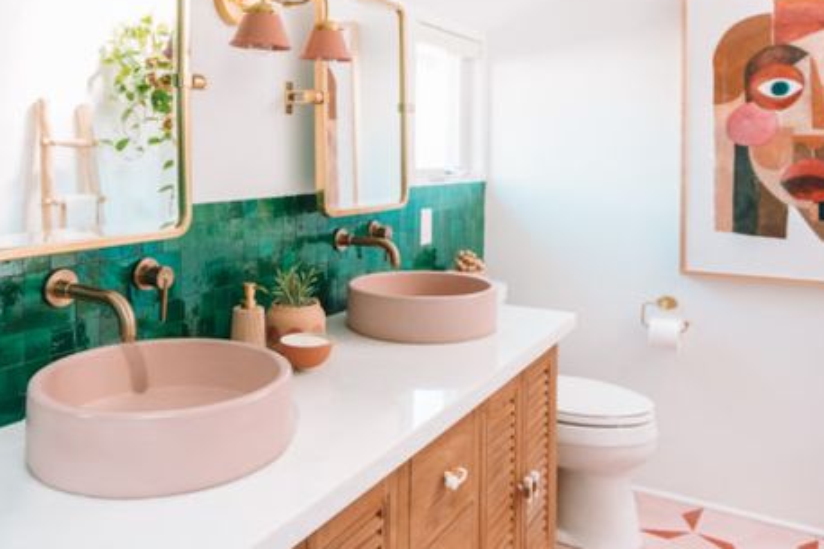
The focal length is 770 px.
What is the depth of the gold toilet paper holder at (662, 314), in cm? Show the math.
Opposite edges: (641, 320), (689, 320)
Real span: about 17.6 cm
Apparent span = 689 - 641 = 48 px
Distance from the camera = focal length * real span / apparent span = 770 * 17.6 / 48 = 282.3 cm
